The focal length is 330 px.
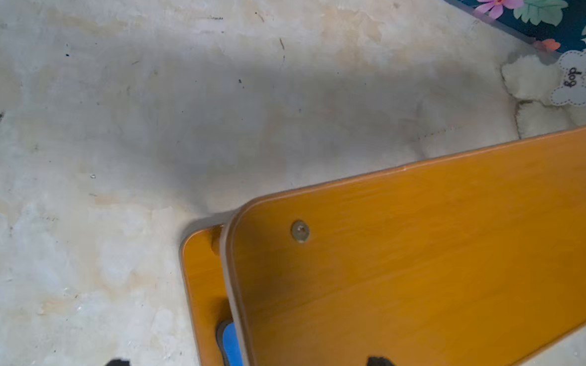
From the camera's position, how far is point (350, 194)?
14.7 centimetres

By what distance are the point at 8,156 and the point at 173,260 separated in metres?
0.131

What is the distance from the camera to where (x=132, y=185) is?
9.42 inches

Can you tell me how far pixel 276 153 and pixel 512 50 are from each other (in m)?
0.384

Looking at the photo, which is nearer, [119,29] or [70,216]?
[70,216]

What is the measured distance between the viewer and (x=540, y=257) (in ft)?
0.641

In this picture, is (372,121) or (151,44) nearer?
(151,44)

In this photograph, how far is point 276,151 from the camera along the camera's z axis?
0.980 ft

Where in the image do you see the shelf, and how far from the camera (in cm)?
[454,279], 16.4 cm

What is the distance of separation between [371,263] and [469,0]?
1.572ft

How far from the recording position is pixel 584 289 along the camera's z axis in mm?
206

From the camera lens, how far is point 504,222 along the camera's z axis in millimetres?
188

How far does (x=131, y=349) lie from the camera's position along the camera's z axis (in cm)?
21.8

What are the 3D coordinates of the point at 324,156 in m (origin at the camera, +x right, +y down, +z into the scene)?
(0.027, -0.023, 0.320)

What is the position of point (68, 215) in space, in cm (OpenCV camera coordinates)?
(-15.8, 2.1, 21.7)

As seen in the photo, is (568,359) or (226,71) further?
(568,359)

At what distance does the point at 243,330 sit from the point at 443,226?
4.21 inches

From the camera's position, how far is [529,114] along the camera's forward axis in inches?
17.39
